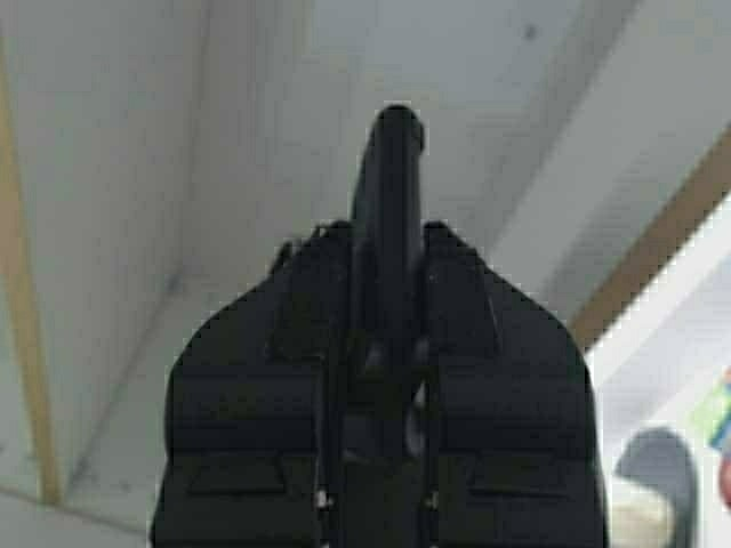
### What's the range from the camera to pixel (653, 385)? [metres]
Approx. 0.852 m.

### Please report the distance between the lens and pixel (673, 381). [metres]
Approx. 0.842 m.

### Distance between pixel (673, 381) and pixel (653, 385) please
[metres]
Approx. 0.022 m.

